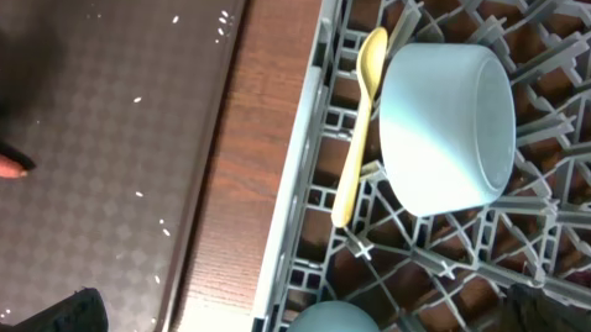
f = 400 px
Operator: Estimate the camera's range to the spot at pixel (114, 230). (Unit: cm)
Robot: approximately 35.0cm
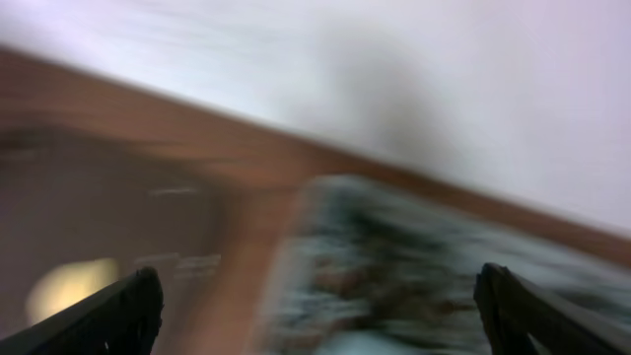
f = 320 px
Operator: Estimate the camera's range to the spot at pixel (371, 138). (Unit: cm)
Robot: approximately 40.1cm
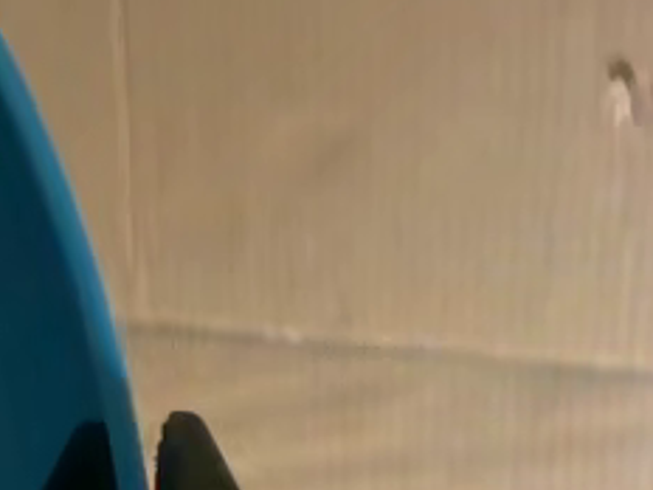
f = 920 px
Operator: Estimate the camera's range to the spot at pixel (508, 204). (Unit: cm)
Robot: approximately 37.5cm
